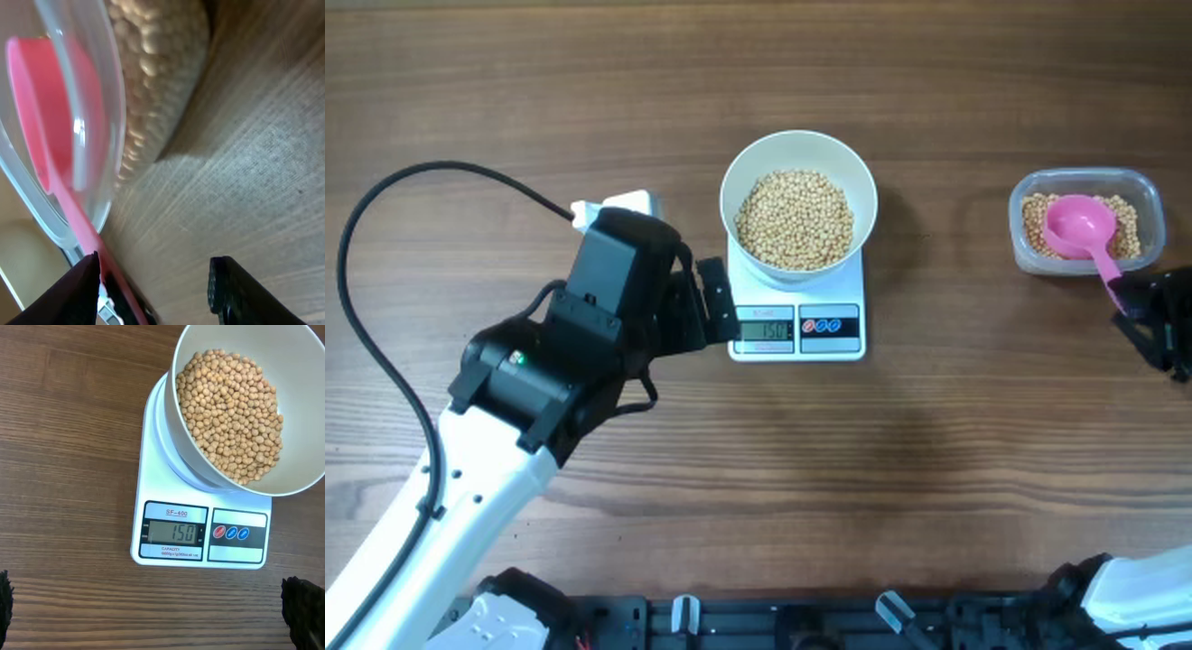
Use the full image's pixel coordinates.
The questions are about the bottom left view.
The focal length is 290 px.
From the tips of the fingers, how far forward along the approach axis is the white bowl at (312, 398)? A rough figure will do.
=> Roughly 9 in.
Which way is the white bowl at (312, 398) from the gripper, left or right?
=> Right.
